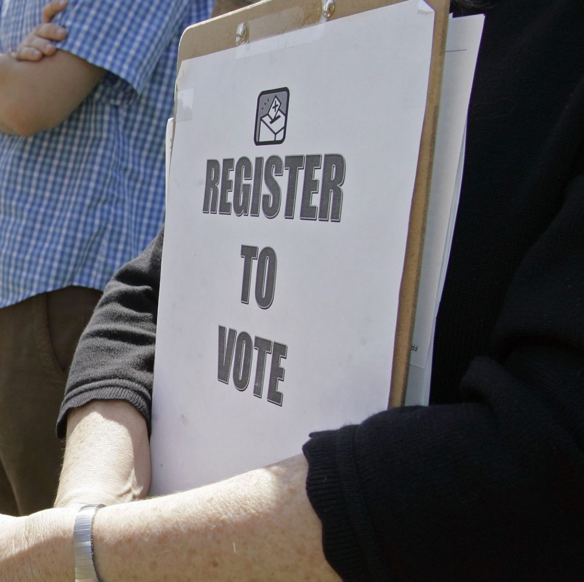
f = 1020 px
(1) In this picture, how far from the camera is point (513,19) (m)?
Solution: It's 0.64 m away.
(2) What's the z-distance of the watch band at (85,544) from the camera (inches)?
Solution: Around 24 in.
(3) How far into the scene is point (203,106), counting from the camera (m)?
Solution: Somewhere near 0.73 m.
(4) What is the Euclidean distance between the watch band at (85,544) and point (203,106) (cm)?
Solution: Roughly 32 cm.
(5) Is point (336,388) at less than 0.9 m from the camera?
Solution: yes
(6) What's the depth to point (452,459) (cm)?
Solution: Maybe 53 cm.
